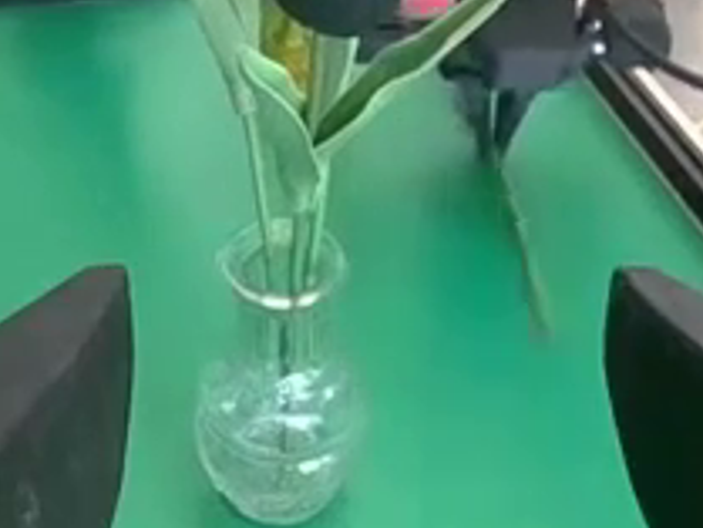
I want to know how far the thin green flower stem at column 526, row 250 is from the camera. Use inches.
It's roughly 25.1 in from the lens.
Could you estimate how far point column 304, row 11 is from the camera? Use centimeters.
Maybe 24.0 cm.
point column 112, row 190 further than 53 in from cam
no
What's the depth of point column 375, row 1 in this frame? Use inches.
Maybe 9.5 in.
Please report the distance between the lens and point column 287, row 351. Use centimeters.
Around 43.1 cm.
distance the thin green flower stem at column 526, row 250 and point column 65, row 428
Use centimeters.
Around 57.1 cm.
